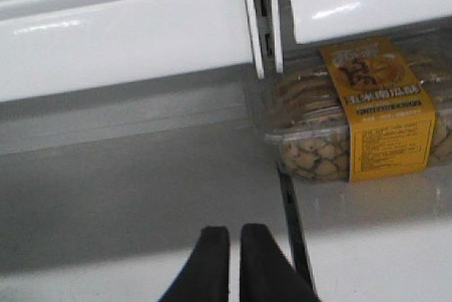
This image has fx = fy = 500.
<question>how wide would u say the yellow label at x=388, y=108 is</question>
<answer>7.4cm wide.</answer>
